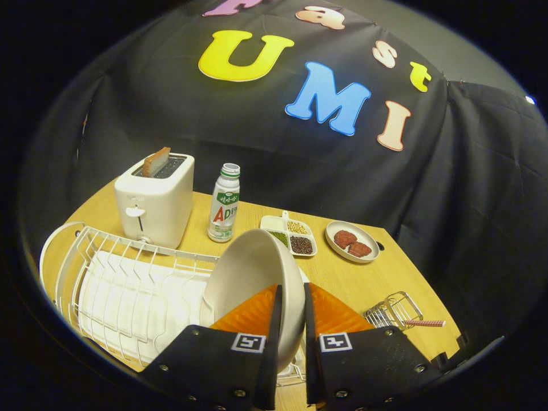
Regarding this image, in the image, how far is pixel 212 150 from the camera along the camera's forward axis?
0.66 m

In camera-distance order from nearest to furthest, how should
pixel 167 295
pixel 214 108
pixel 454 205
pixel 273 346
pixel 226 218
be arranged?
pixel 273 346 < pixel 167 295 < pixel 226 218 < pixel 214 108 < pixel 454 205

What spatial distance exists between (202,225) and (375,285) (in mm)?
486

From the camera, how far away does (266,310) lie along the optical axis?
9.7 cm

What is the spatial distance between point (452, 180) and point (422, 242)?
0.46m

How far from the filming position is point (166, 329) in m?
0.19

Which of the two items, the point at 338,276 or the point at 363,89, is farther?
the point at 363,89

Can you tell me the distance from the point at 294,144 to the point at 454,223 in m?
0.94

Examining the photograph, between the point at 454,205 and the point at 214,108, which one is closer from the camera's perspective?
the point at 214,108

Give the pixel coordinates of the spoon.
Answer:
(423,323)

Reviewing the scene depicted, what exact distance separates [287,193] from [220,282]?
0.63m

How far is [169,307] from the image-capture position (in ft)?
0.75

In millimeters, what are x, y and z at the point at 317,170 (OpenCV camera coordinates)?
(186, -173, 783)

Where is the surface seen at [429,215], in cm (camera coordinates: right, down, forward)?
(88.5, 5.5, 80.1)

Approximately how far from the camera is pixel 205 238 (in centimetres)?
42.1

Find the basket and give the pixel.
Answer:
[395, 310]

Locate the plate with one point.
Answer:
(254, 274)

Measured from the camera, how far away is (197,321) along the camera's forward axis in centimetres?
22.6

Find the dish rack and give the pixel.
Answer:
[120,285]

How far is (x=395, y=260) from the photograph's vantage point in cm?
50.3

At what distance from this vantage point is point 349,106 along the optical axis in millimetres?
655
